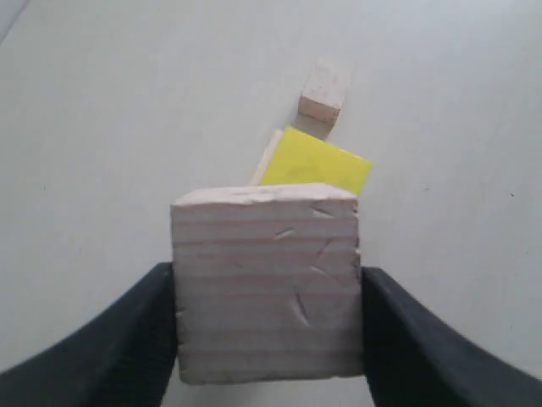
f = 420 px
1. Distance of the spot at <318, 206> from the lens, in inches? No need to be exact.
4 inches
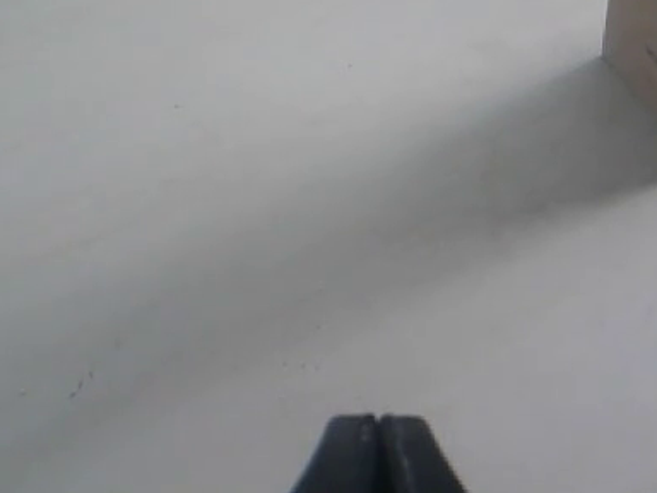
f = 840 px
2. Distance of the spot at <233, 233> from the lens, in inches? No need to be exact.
15 inches
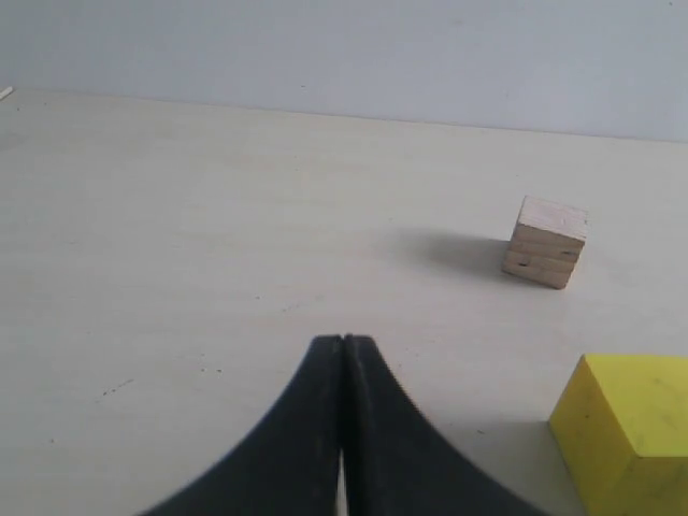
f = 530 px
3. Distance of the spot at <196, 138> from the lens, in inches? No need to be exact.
23 inches
